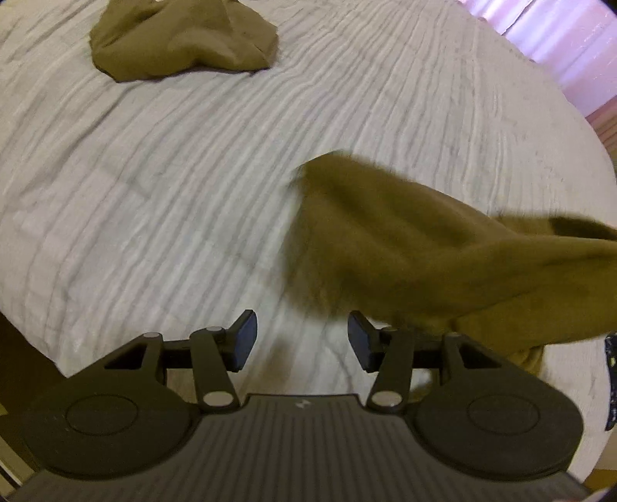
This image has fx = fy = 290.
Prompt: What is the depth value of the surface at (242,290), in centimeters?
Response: 27.0 centimeters.

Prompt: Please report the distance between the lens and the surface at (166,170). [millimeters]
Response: 285 millimeters.

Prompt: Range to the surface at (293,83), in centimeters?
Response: 36.6 centimeters.

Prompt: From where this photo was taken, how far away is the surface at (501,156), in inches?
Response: 17.9 inches.

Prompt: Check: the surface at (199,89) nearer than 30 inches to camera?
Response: Yes.

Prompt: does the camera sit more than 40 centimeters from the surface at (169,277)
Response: No.

